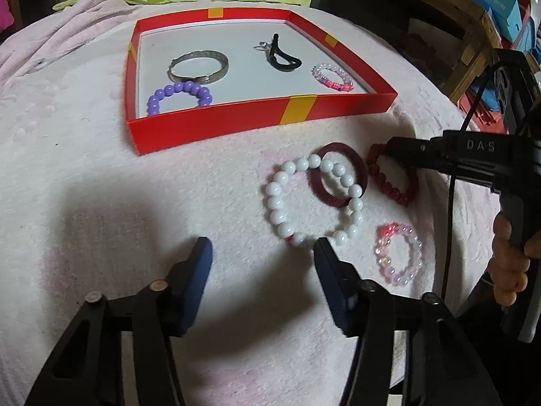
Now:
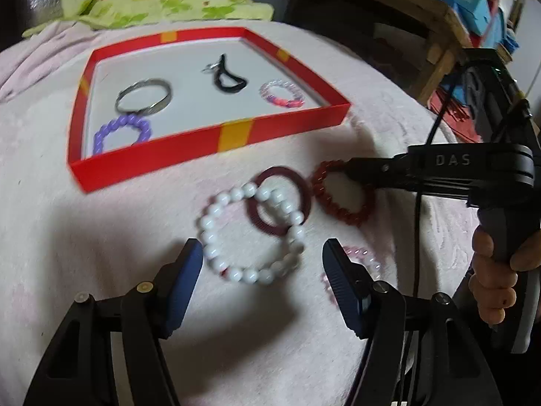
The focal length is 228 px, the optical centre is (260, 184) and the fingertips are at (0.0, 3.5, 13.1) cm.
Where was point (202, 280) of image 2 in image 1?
[267, 245]
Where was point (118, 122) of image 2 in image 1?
[174, 88]
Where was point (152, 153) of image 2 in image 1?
[214, 119]
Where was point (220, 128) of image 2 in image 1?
[288, 101]
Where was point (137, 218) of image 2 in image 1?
[199, 182]
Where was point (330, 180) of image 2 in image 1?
[380, 161]
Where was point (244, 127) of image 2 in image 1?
[308, 103]
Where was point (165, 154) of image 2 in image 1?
[228, 121]
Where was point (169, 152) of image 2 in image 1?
[232, 119]
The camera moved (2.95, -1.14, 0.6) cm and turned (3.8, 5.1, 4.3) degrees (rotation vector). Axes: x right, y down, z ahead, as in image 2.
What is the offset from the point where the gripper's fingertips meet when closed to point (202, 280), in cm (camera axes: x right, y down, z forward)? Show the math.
Match in image 1: (267, 245)
Lens distortion: too large to triangulate
Depth ≈ 12.0 cm
Right of the camera ≈ -3.4 cm
Down from the camera ≈ 5.5 cm
From the fingertips = (right, down, depth) - fingertips = (-3.4, 5.5, 12.0) - (0.0, 3.5, 13.1) = (-3.4, 2.0, -1.1) cm
Is that point where the fingertips would close? maybe
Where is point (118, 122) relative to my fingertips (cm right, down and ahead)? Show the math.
Match in image 1: (174, 88)
Lens distortion: too large to triangulate
Depth ≈ 17.0 cm
Right of the camera ≈ -12.7 cm
Down from the camera ≈ -5.5 cm
From the fingertips = (right, down, depth) - fingertips = (-12.7, -5.5, 17.0) - (0.0, 3.5, 13.1) = (-12.7, -9.0, 3.9) cm
Is that point where the fingertips would close? no
